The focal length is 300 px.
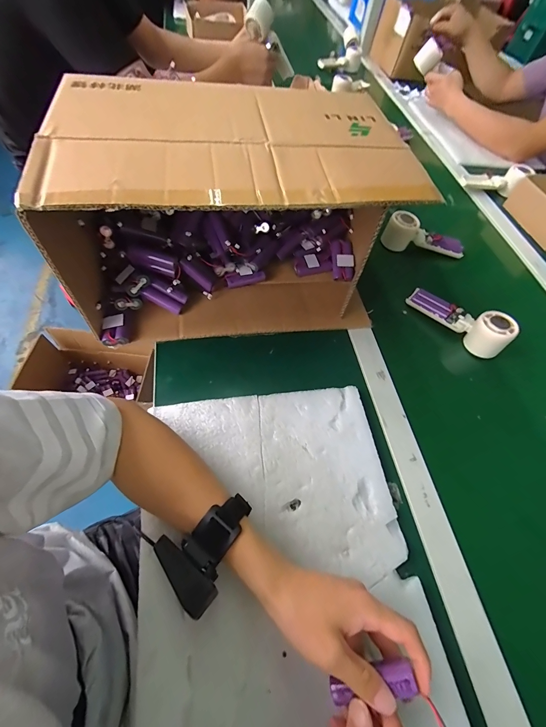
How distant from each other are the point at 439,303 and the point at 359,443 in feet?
0.981

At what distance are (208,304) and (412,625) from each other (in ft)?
1.434

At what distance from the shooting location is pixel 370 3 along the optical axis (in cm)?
108.8

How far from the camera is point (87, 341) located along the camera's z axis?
3.413ft

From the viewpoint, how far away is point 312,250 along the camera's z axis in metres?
0.539

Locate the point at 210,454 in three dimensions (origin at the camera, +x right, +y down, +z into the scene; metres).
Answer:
(-0.075, 0.110, 0.361)

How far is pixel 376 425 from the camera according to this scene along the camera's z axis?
405 millimetres

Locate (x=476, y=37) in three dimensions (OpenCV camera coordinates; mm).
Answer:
(678, -1087, 1000)

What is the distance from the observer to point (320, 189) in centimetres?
31.0

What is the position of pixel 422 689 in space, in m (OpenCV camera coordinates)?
(0.112, 0.245, 0.225)

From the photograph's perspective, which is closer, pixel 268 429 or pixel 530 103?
pixel 268 429

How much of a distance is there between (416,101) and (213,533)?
1.378 meters

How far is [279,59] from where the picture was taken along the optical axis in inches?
31.11

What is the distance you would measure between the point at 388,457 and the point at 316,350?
0.178 meters

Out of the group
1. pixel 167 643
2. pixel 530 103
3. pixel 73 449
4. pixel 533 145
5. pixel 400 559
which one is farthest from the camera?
pixel 530 103

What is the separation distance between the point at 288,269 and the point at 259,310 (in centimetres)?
10.6

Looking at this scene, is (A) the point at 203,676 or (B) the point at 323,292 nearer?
(A) the point at 203,676

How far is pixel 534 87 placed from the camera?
0.979 m

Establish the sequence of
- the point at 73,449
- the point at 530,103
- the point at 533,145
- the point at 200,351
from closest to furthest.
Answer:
the point at 73,449 → the point at 200,351 → the point at 533,145 → the point at 530,103

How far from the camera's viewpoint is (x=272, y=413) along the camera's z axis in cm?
39.3

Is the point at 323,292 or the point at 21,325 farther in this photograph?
the point at 21,325

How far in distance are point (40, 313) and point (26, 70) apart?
2.818ft

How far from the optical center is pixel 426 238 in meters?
0.592
